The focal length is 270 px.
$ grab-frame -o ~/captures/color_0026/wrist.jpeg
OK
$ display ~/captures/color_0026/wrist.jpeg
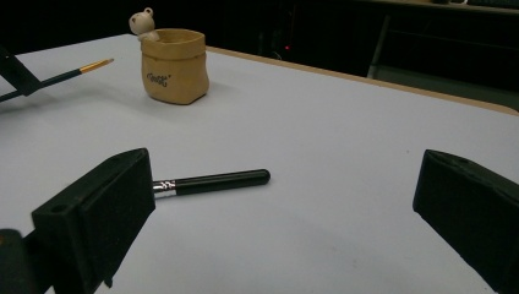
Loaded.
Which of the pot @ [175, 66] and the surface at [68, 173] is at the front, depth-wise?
the surface at [68, 173]
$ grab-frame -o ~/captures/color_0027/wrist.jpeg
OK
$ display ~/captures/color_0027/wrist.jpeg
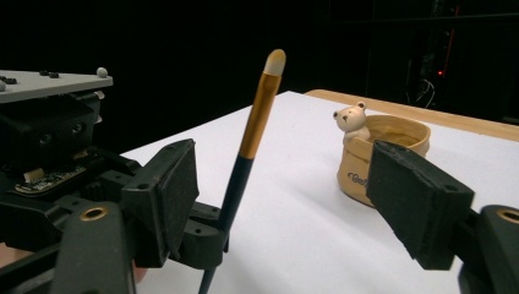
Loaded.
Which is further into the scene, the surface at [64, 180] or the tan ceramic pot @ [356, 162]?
the tan ceramic pot @ [356, 162]
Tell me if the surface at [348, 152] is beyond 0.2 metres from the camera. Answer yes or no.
yes
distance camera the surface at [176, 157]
0.083 metres
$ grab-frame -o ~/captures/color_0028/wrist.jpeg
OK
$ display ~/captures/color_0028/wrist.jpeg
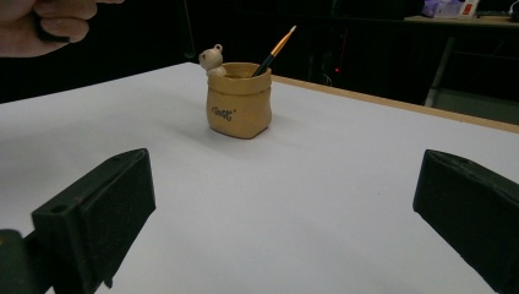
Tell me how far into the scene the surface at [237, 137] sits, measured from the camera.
0.336 metres
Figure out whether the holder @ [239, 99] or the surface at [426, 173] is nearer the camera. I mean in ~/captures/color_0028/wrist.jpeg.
the surface at [426, 173]
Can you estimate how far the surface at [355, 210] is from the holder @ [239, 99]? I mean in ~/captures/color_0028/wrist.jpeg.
0.170 metres
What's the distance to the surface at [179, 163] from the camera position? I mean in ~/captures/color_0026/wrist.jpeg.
0.240 metres
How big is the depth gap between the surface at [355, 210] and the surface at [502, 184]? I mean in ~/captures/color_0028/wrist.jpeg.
0.156 metres
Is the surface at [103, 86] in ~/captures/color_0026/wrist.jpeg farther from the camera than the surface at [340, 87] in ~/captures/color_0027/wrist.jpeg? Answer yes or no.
no
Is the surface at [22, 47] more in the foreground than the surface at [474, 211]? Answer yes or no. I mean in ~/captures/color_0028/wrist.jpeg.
no
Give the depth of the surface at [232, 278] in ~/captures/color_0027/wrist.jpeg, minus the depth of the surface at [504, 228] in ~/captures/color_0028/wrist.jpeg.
0.167 metres
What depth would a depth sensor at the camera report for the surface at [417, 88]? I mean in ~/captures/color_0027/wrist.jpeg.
1.692 metres
